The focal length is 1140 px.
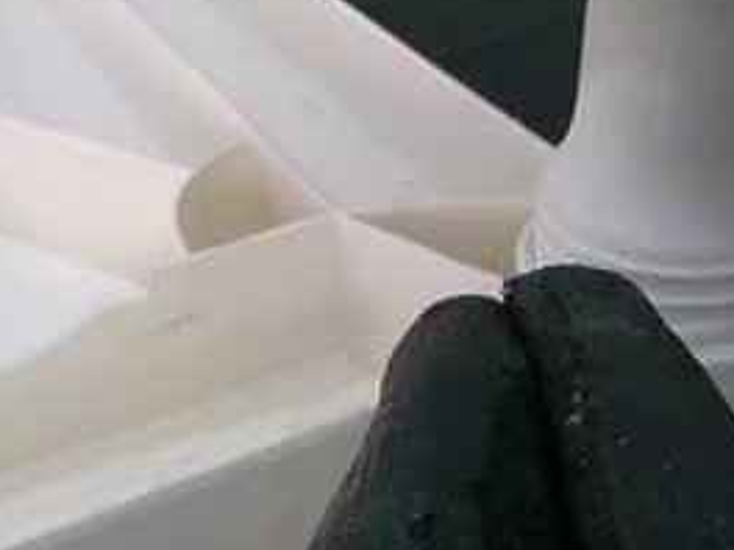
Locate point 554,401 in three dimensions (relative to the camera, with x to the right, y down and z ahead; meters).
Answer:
(0.012, 0.008, 0.075)

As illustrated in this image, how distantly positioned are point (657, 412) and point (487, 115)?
0.151 metres

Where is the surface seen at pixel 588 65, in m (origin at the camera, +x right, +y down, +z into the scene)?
(0.030, -0.028, 0.152)

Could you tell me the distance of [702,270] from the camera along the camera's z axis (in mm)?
150

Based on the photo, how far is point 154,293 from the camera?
15.7 centimetres

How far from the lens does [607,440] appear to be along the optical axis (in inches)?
2.73

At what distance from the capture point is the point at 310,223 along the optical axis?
169mm

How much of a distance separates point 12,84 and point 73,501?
6.59 inches

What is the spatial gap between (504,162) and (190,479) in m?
0.099

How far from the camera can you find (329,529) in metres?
0.071

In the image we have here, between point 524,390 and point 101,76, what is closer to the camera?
point 524,390

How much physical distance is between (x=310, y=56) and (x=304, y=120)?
1.04 inches

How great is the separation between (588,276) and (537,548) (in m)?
0.039

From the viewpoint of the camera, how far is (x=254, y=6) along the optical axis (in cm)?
29.9

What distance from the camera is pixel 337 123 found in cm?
25.6

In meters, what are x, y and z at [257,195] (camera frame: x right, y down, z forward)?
(-0.019, -0.014, 0.205)

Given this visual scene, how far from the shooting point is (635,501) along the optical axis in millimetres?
65

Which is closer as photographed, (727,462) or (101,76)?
(727,462)

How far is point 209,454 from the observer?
0.141m
